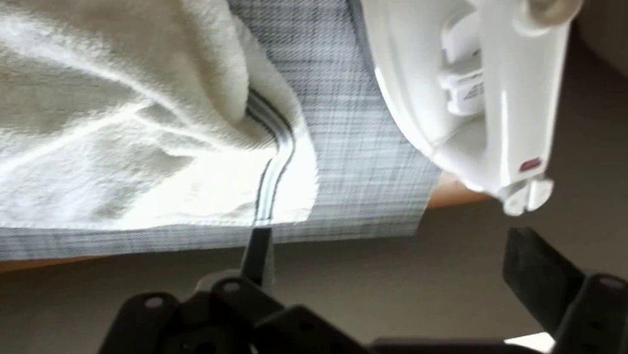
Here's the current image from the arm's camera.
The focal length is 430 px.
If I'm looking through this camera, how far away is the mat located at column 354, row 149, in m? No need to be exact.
0.38 m
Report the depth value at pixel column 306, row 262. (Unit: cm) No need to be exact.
47 cm
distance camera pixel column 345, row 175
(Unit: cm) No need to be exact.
40 cm
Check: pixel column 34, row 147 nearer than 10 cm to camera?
no
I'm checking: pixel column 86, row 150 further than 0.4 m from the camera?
no
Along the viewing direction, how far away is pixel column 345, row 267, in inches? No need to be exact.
19 in
